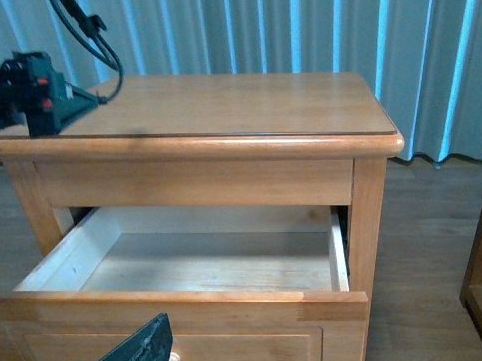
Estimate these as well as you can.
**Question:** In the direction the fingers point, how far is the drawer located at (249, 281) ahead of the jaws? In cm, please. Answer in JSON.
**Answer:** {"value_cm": 35.1}

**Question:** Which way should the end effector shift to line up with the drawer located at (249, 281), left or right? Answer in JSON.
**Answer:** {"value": "left"}

